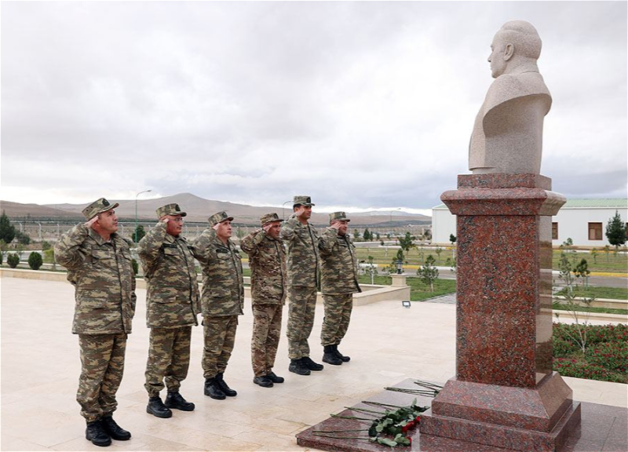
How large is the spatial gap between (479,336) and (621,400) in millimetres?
2170

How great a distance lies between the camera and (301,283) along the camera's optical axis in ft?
20.8

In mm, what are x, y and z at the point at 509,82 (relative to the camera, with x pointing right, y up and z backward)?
(1479, 1092, -4254)

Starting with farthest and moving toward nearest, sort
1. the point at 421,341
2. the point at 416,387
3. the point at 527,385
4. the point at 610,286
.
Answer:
the point at 610,286, the point at 421,341, the point at 416,387, the point at 527,385

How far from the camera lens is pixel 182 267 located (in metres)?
4.93

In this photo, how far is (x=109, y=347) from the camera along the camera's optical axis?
4203 millimetres

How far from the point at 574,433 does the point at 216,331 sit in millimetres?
3139

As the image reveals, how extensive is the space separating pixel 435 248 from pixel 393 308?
104ft

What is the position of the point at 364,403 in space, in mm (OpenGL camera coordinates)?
(448, -1574, -4969)

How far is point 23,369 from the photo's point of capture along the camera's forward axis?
6430mm

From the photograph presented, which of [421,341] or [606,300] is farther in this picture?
[606,300]

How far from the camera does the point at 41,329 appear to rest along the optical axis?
9.20m

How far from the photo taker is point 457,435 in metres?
3.98

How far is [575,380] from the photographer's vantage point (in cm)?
596

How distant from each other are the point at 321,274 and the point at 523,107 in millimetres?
3398

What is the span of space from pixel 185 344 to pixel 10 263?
18.6 m

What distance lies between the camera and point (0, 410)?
4.93 meters

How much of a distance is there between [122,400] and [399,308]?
277 inches

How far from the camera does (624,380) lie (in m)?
5.96

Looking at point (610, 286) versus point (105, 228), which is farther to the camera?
point (610, 286)

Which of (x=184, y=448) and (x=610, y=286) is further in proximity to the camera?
(x=610, y=286)

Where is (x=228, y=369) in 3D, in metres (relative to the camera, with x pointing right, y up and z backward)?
(-0.99, -1.65, -6.44)

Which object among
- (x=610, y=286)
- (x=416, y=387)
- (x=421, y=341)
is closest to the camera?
(x=416, y=387)
